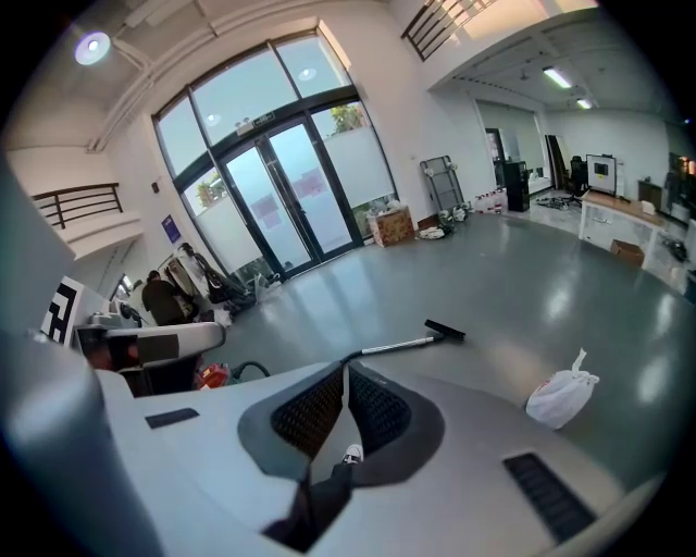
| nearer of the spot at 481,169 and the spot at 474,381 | the spot at 474,381 |
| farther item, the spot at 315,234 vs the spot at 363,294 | the spot at 315,234 |
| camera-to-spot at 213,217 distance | 2.23 m |
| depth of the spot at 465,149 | 2.17 m |
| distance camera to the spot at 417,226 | 2.70 m |
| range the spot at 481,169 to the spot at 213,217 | 5.08 m |
